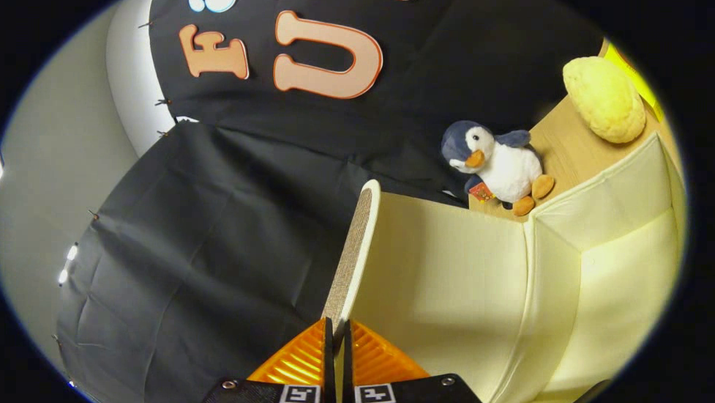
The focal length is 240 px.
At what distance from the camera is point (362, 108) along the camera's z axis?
65.9 centimetres

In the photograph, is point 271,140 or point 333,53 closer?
point 333,53

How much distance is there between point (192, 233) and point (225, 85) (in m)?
0.602

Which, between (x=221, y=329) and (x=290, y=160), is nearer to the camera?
(x=221, y=329)

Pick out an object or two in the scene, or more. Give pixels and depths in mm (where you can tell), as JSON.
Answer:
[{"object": "small penguin toy", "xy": [500, 164], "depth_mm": 357}, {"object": "storage box", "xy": [596, 270]}]

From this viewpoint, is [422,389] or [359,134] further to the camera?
[359,134]

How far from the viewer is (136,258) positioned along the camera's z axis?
484mm

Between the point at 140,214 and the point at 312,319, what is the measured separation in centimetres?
70.3

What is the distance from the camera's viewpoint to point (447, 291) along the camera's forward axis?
7.23 inches

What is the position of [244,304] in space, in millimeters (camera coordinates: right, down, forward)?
(-310, 323, 553)

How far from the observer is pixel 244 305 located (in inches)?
21.68

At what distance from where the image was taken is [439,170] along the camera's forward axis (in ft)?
2.606

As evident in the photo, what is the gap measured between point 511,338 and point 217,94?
3.558 feet

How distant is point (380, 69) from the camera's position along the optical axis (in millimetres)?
516

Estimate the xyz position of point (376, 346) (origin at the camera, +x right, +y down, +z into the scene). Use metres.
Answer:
(0.011, 0.084, 0.101)

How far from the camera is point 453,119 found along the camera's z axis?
1.946ft

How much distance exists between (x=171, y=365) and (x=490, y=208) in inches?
38.37

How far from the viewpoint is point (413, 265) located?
0.190 metres
